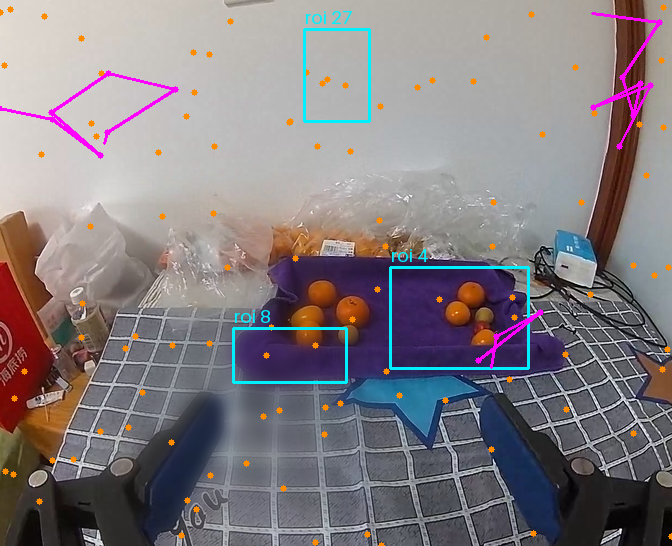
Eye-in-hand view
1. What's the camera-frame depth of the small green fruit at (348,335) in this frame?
397mm.
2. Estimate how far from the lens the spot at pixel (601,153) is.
575mm.
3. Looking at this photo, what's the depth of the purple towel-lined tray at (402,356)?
351mm.
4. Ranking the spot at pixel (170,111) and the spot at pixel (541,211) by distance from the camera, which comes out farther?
The spot at pixel (541,211).
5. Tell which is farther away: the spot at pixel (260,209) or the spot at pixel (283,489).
The spot at pixel (260,209).
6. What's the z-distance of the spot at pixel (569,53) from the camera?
471mm.
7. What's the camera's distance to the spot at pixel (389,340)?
411mm.
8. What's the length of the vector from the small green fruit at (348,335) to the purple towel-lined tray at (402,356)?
74mm.
